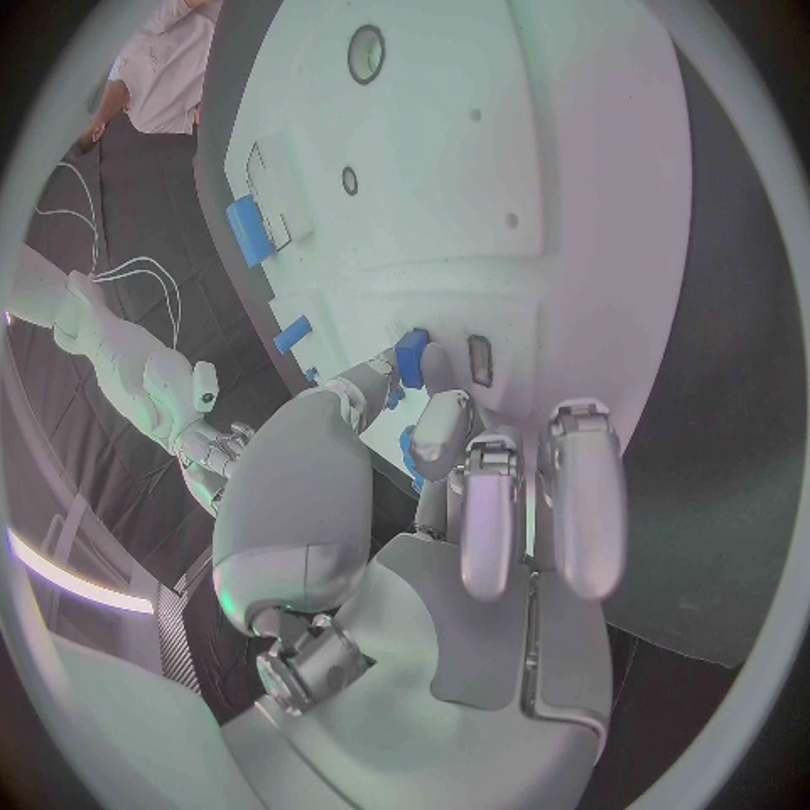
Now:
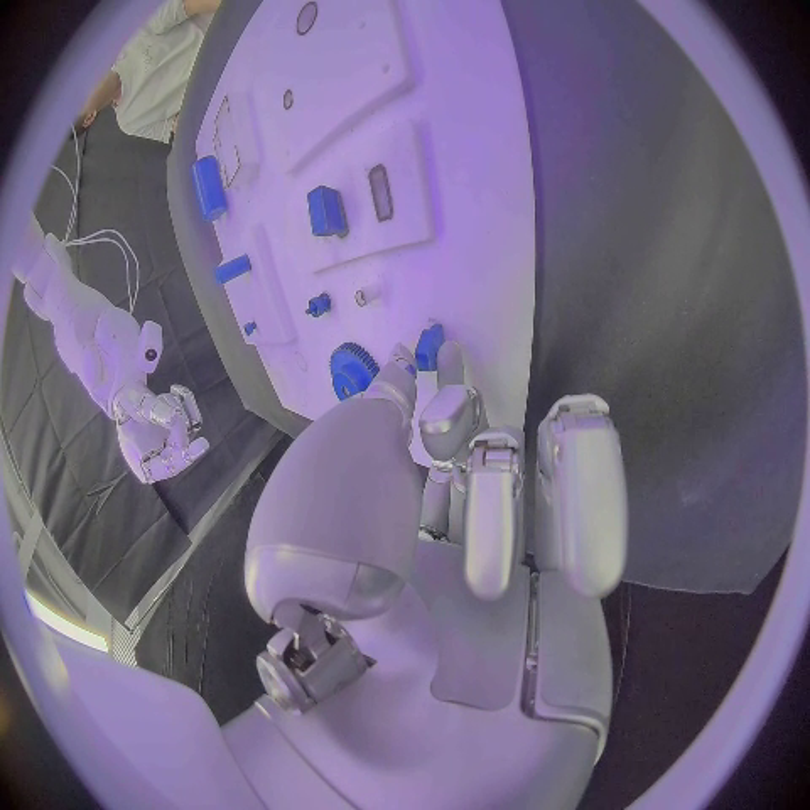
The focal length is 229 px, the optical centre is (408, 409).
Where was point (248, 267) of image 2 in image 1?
[309, 329]
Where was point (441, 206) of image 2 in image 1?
[542, 392]
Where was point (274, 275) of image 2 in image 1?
[337, 344]
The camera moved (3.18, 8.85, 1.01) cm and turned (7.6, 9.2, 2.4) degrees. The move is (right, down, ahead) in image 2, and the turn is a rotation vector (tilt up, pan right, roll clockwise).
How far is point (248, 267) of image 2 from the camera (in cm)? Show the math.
Match in image 1: (309, 329)
Lens distortion: too large to triangulate
Estimated depth ≈ 18.9 cm
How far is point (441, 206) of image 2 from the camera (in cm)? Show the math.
Match in image 1: (542, 392)
Lens distortion: too large to triangulate
Estimated depth ≈ 10.0 cm
